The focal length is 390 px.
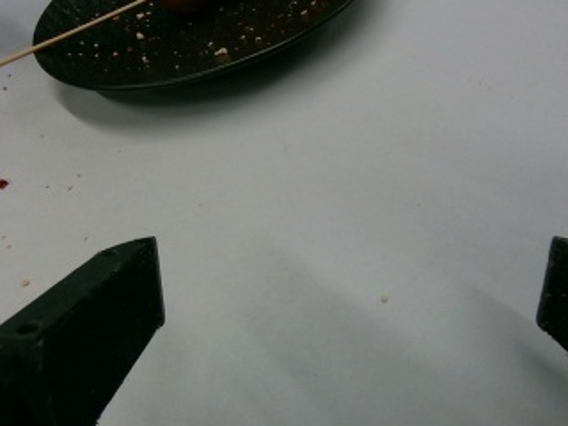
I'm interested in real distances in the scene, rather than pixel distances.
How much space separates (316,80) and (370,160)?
0.061 meters

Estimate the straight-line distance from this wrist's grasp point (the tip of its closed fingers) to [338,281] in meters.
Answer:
0.022

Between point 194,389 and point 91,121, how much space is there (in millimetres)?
159

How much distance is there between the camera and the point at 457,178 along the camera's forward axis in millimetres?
138

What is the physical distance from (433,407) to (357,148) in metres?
0.099

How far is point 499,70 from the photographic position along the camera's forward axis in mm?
165

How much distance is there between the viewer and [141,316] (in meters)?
0.083

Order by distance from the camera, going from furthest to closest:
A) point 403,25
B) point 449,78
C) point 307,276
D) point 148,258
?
point 403,25, point 449,78, point 307,276, point 148,258

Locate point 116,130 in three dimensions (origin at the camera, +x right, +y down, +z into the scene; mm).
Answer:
(-85, -42, 204)

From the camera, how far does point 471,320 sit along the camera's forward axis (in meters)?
0.108

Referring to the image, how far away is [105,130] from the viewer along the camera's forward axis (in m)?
0.206

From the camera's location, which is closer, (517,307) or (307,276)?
(517,307)

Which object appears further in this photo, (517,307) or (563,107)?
(563,107)

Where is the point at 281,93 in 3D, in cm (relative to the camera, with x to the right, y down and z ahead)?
(-0.1, -5.9, 19.1)

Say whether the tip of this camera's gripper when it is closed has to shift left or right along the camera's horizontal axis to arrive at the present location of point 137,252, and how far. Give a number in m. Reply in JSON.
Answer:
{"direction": "left", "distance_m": 0.048}

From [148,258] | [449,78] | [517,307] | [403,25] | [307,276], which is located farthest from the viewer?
[403,25]

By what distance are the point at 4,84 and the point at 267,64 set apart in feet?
0.581

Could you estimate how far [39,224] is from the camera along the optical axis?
6.89 inches

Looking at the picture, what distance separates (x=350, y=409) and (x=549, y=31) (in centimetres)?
18.8

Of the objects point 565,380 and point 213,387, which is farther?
point 213,387

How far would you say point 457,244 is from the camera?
0.123 meters

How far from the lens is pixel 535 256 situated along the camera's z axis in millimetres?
114

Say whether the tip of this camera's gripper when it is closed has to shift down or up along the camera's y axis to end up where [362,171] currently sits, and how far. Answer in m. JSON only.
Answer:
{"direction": "up", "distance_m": 0.023}

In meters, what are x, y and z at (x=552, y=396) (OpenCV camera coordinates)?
(0.069, 0.047, 0.093)

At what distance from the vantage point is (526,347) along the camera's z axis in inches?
3.96

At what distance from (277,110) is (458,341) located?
0.127 metres

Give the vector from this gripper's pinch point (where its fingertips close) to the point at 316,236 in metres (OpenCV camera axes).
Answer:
(-0.006, 0.002, 0.026)
